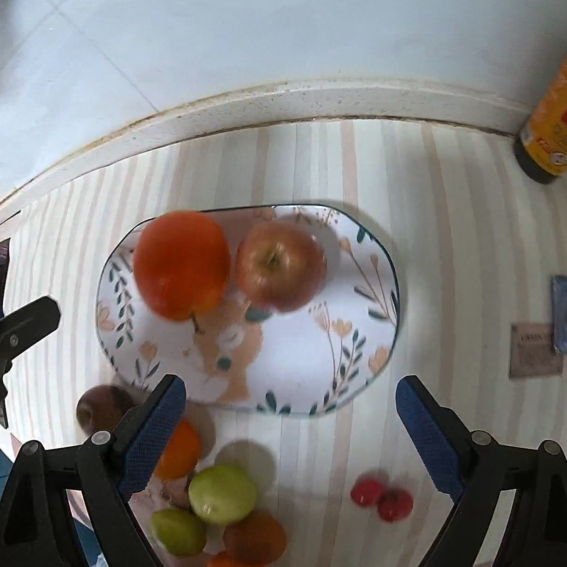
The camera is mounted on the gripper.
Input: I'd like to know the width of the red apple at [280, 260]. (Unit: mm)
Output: About 58 mm.
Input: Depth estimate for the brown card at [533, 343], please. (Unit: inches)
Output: About 7.2 in.
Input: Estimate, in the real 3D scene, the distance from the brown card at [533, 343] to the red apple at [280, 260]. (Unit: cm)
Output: About 23.2 cm.
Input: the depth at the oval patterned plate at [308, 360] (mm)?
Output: About 215 mm.
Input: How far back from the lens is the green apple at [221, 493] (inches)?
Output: About 6.7 in.
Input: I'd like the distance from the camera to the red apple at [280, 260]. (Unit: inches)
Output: About 6.6 in.
